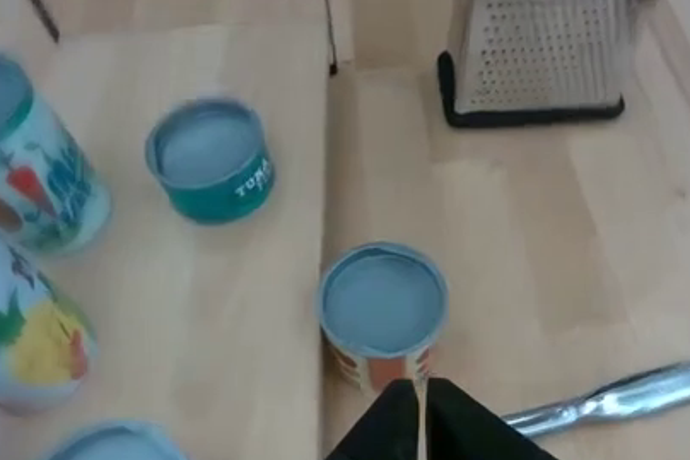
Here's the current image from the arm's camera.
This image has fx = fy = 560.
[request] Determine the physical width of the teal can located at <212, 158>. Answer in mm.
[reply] approximately 62 mm
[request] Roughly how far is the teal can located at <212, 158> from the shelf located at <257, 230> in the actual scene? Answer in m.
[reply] approximately 0.045 m
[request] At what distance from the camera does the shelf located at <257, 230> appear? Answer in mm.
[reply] approximately 308 mm
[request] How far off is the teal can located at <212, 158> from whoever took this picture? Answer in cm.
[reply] approximately 29.9 cm
